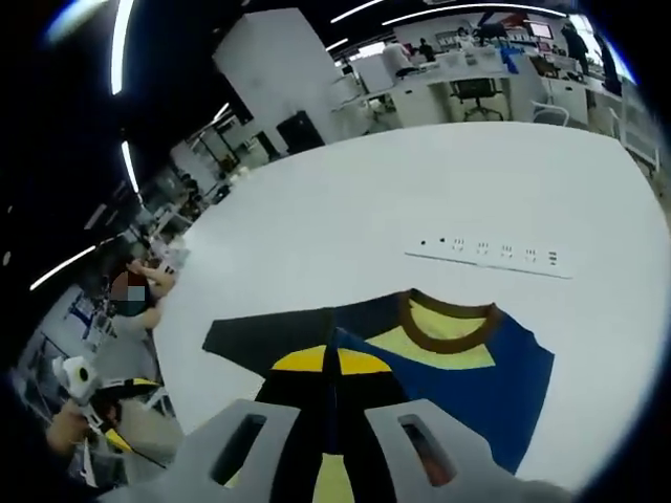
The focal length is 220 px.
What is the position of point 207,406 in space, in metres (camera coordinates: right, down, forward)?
(-0.256, 0.317, 0.318)

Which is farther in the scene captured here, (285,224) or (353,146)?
(353,146)

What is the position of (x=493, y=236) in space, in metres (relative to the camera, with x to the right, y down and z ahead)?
(0.260, -0.025, 0.289)

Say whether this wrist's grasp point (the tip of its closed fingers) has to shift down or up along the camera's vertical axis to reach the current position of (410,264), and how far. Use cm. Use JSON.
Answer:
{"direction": "up", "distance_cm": 3.5}

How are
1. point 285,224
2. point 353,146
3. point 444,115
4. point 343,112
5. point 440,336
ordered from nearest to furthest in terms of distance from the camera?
point 440,336
point 285,224
point 353,146
point 444,115
point 343,112

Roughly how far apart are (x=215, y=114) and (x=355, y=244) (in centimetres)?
528.2

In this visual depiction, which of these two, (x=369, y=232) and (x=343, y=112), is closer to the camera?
(x=369, y=232)

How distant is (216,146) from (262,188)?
183.46 inches

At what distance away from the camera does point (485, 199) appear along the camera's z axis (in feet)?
1.120

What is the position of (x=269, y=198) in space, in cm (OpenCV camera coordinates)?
(-25.3, -21.7, 86.6)

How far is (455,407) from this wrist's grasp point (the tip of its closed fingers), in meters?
0.175

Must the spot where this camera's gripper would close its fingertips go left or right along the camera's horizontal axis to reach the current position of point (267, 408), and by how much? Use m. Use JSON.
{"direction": "left", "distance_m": 0.031}

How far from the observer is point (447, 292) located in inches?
10.94

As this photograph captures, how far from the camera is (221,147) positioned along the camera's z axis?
435.8cm

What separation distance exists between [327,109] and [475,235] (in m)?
2.738

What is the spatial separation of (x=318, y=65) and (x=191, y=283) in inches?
121.65

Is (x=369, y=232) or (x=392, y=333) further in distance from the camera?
(x=369, y=232)

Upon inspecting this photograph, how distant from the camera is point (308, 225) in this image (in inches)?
22.42

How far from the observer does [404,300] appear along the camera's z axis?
29.7cm

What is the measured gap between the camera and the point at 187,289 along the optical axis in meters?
0.714

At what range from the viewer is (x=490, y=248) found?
0.918ft

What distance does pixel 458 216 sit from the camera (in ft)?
1.158

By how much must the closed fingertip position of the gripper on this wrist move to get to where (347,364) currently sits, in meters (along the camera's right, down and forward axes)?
(-0.004, -0.006, -0.039)

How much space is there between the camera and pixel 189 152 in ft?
14.164

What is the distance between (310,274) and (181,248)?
0.959 m

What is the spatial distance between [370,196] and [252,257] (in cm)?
36.6

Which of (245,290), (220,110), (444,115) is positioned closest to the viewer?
(245,290)
